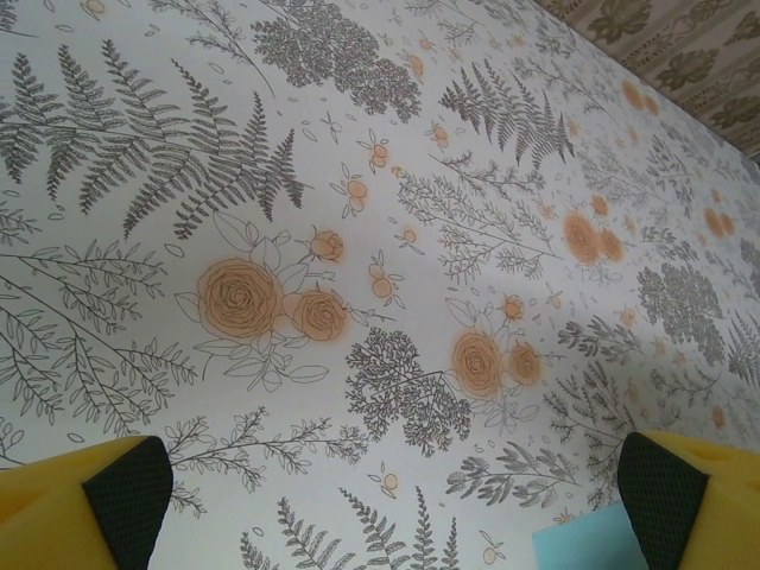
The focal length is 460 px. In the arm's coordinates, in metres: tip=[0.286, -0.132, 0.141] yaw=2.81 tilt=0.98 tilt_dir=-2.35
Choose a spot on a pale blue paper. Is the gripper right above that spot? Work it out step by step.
Pale blue paper: pixel (597, 540)
Spot straight below the gripper: (227, 467)
Offset right in the picture ≈ 0.236 m
Offset up in the picture ≈ -0.044 m
Picture right, in the arm's axes = (cos(yaw), sin(yaw)) = (cos(2.81), sin(2.81)) = (-0.946, 0.326)
Picture up, in the arm's axes = (-sin(yaw), cos(yaw)) = (-0.326, -0.946)
Move = offset right × picture right + offset up × picture up = 0.236 × (-0.946, 0.326) + (-0.044) × (-0.326, -0.946) = (-0.209, 0.119) m
Target = tip + move = (0.286, -0.132) + (-0.209, 0.119) = (0.077, -0.013) m
Distance to move = √((-0.209)² + 0.119²) = 0.241 m
Lined up (within 0.02 m)? 0.241 ≥ 0.02, so no
